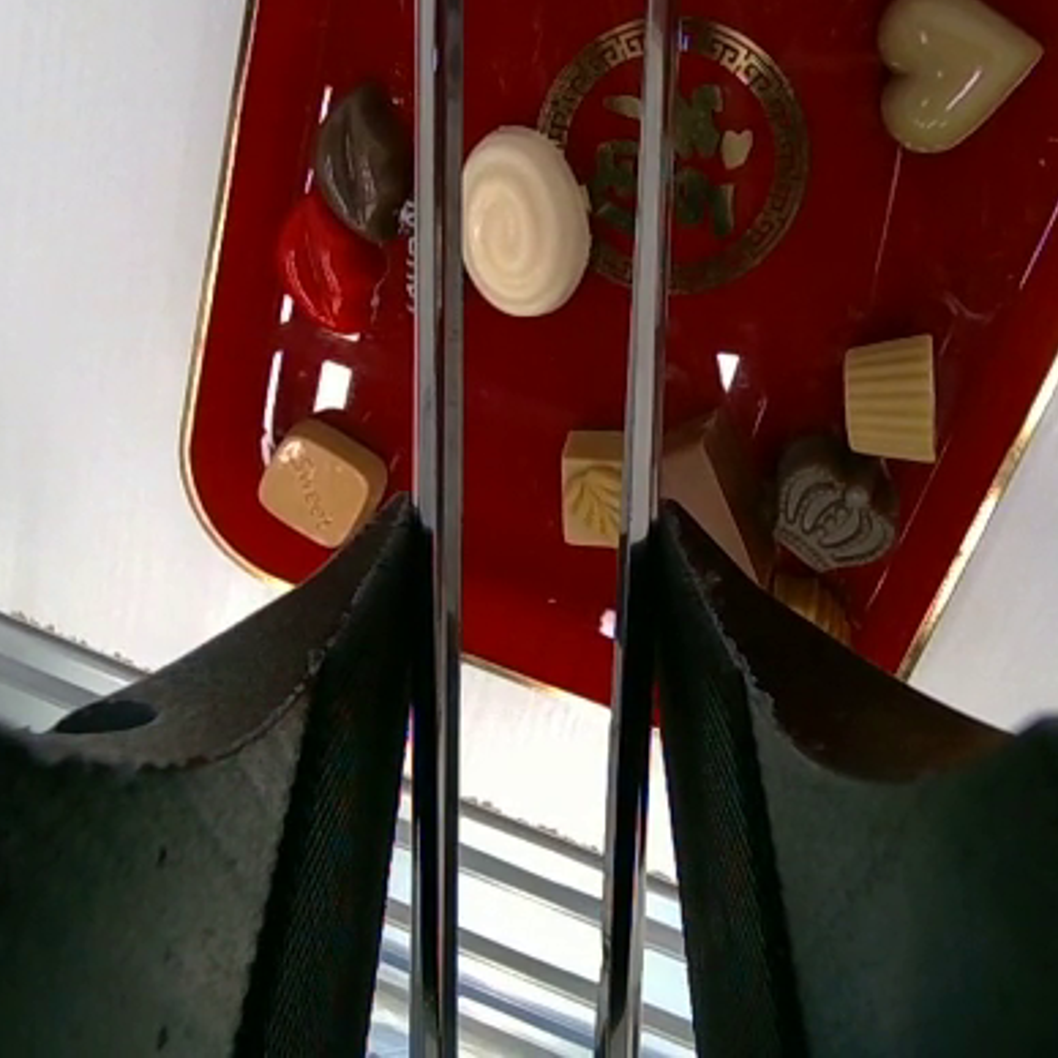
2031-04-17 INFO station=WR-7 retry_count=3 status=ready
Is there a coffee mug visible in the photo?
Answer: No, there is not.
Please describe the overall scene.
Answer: A glossy tray with a gold-coloured rim rests on a white surface and holds several small moulded pieces that resemble chocolates, in varied shapes and colours. Two dark gripper fingers and two shiny metal rods extend into the view in front of the tray.
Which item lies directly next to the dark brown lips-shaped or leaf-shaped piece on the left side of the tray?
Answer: A glossy red piece lies directly next to it.
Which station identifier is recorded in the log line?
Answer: The recorded station identifier is WR-7.
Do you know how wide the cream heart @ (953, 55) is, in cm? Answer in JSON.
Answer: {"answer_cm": 2.6}
